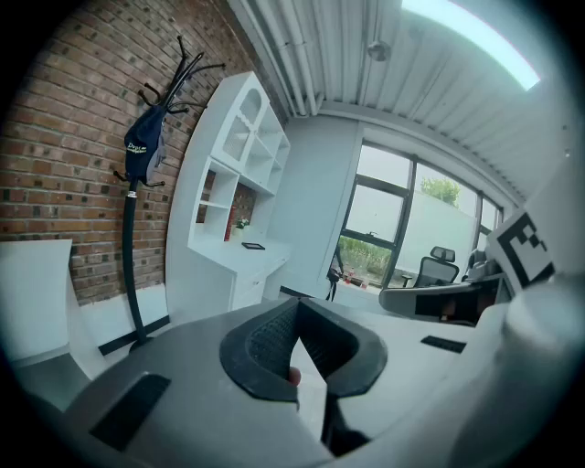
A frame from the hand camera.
viewer distance to the surface at <193, 187>: 62 cm
the surface at <216, 236> or the surface at <337, 335> farther away: the surface at <216, 236>
sensor-to-surface at <338, 203> distance: 168 cm
the surface at <404, 204> depth estimate: 175 cm
camera-to-surface at <388, 216> distance: 182 cm
